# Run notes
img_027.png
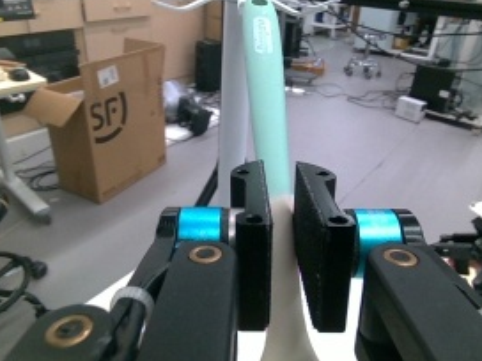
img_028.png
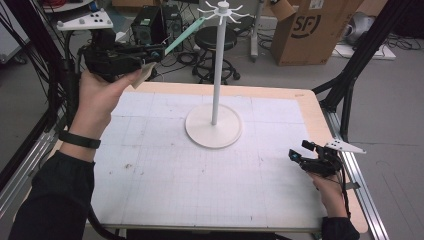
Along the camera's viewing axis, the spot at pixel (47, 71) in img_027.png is 7.6 feet out.
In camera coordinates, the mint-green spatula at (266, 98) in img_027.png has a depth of 0.4 feet.
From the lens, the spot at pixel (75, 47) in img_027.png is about 8.0 feet away.
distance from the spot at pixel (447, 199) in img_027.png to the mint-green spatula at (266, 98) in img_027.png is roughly 7.2 feet
